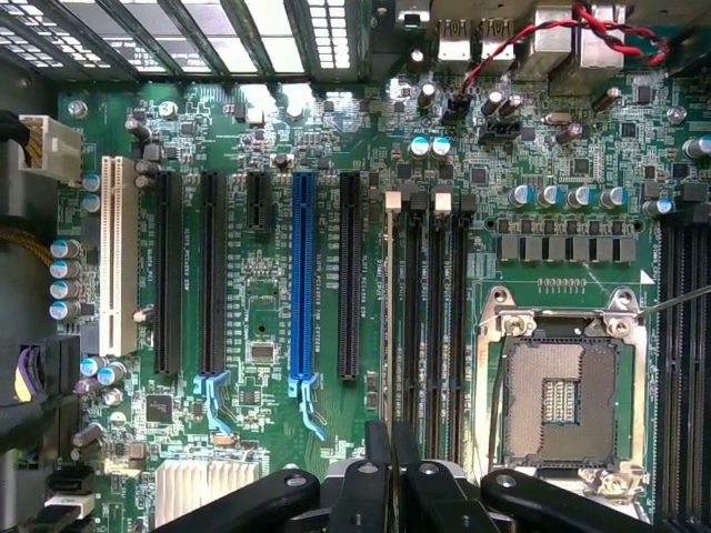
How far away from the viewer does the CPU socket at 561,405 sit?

Approximately 195 millimeters

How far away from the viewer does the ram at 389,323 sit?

Approximately 194 millimeters

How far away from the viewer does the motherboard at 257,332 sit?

Approximately 200 millimeters

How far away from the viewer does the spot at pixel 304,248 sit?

Approximately 192 millimeters

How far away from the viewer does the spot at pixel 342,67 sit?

Approximately 184 millimeters

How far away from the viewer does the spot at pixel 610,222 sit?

Approximately 195 millimeters

